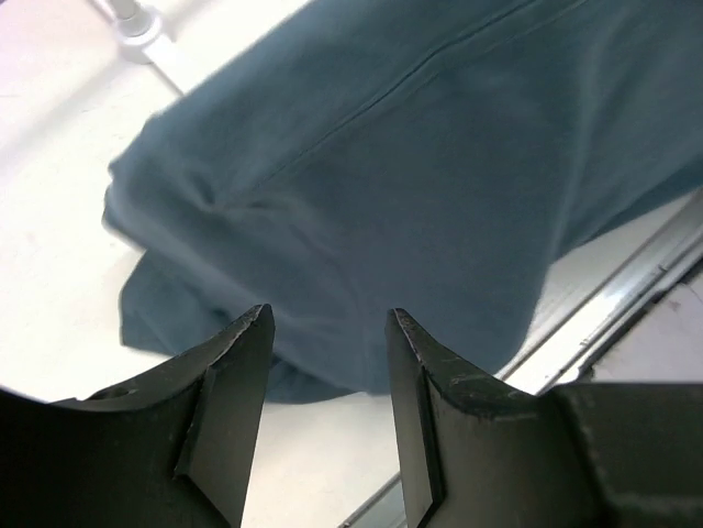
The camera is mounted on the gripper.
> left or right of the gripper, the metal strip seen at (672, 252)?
Right
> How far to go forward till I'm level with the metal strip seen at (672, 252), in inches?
6.8 in
